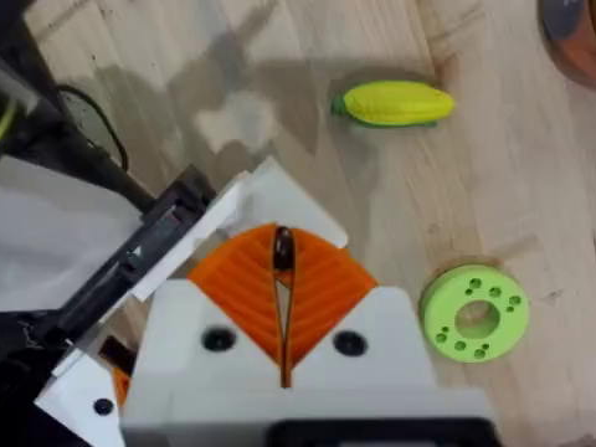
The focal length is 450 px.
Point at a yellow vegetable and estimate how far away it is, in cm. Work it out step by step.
Location: (383, 103)
Endpoints: (333, 103), (453, 103)
Size in the image = 453 - 333 = 120 px
True size ≈ 8.9 cm
Depth = focal length * true size / size in the image = 450 * 8.9 / 120 = 33.4 cm
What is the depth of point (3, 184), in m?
0.13
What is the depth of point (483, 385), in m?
0.42
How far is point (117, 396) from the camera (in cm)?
22.2
